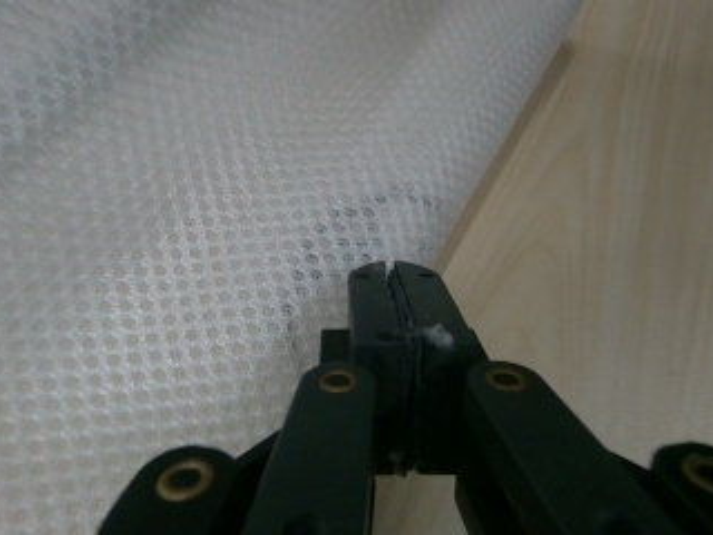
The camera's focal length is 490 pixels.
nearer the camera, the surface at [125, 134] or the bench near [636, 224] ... The surface at [125, 134]
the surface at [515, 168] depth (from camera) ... 16.4 cm
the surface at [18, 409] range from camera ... 9.2 cm
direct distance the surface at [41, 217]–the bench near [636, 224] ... 17.0 cm
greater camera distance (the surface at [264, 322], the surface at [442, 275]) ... The surface at [442, 275]
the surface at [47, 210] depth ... 11.1 cm
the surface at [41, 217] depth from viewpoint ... 10.9 cm
